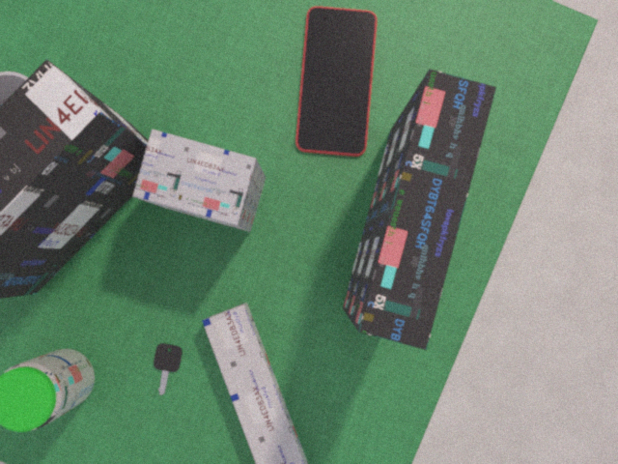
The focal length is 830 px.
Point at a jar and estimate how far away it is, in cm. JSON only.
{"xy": [43, 389], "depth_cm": 72.4}
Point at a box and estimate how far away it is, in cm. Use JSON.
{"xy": [200, 180], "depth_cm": 70.5}
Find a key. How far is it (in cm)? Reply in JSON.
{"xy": [167, 362], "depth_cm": 86.1}
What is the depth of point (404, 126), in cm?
68.8
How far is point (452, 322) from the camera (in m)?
0.866
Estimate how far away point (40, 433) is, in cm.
86.2
